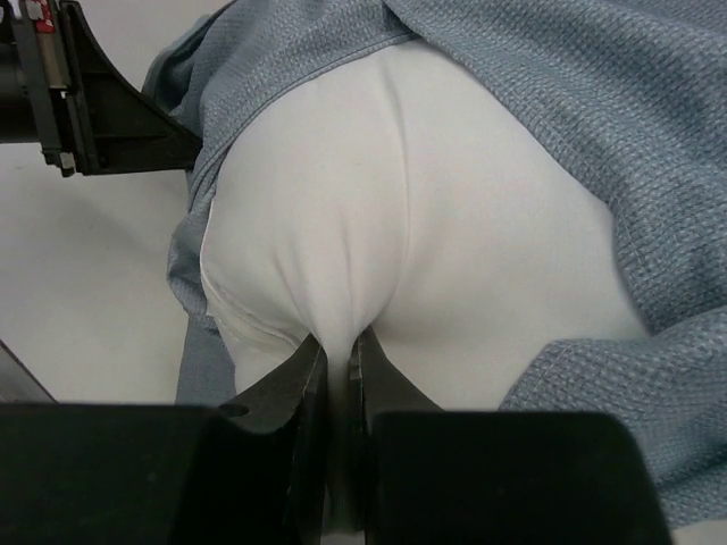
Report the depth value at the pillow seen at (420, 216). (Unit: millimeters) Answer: 146 mm.
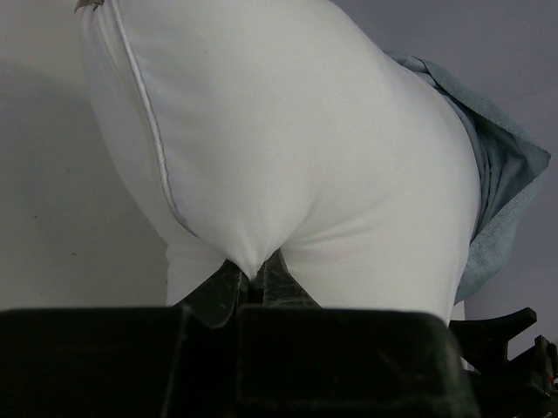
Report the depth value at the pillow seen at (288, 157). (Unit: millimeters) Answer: 127 mm.
